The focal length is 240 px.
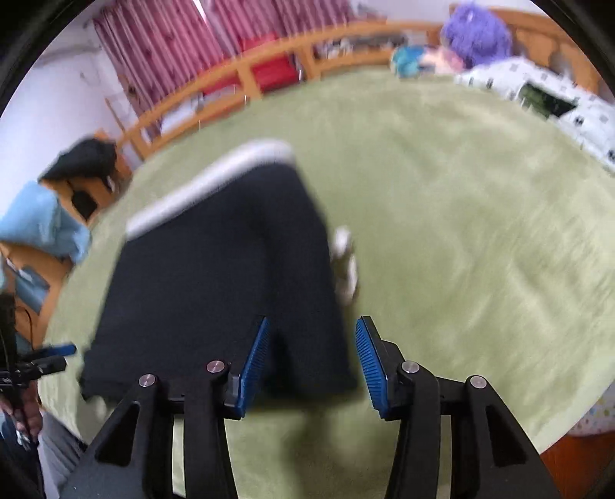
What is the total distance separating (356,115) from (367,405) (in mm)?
524

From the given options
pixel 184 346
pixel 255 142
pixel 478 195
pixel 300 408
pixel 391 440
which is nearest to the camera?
pixel 391 440

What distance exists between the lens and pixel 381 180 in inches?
10.49

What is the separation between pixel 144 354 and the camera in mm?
180

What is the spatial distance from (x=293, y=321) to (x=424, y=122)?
412 millimetres

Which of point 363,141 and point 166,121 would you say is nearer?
point 363,141

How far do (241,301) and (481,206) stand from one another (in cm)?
24.8

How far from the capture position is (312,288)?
0.511 ft

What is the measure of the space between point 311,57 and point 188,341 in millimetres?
1124

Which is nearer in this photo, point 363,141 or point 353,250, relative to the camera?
point 353,250

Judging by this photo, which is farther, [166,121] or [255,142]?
[166,121]

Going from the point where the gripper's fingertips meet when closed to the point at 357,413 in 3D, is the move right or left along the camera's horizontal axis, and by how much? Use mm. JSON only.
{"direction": "right", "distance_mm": 28}

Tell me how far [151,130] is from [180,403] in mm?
2577

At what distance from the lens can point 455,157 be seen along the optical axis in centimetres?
25.7

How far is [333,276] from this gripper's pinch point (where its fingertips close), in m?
0.045

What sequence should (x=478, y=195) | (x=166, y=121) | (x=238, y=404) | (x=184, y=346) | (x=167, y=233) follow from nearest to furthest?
(x=238, y=404), (x=184, y=346), (x=478, y=195), (x=167, y=233), (x=166, y=121)

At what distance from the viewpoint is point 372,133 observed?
365mm

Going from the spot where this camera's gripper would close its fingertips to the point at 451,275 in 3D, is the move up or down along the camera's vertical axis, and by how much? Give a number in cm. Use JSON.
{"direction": "up", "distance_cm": 2.6}

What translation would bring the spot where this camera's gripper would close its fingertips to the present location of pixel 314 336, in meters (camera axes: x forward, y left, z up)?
(0.010, 0.000, -0.009)

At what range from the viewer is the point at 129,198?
0.727 metres

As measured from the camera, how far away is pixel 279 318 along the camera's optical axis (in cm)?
15.2

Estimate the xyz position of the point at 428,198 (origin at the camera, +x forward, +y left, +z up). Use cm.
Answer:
(22.5, -12.4, 6.7)

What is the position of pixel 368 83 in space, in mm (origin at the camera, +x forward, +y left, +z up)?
(658, -204, 642)

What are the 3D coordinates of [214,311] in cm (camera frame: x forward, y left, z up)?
(18.8, 8.4, -4.3)

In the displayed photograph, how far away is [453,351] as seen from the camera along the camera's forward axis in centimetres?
13.1

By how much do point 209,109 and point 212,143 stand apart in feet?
1.324

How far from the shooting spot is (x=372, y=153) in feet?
1.041
